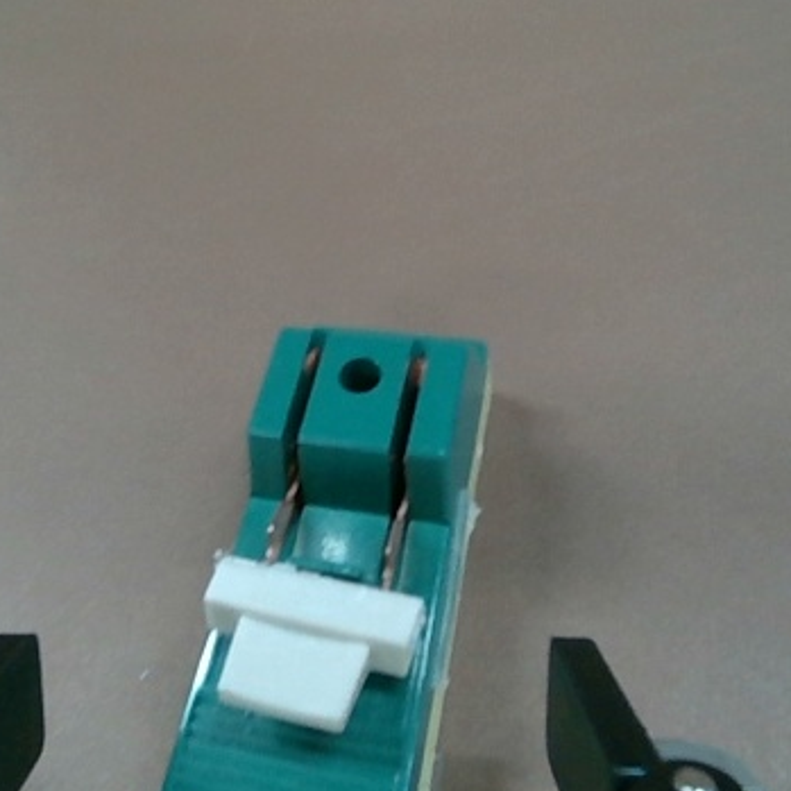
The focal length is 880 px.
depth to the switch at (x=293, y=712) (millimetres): 145
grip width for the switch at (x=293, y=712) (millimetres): 14
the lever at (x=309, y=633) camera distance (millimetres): 153
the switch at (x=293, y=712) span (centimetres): 2
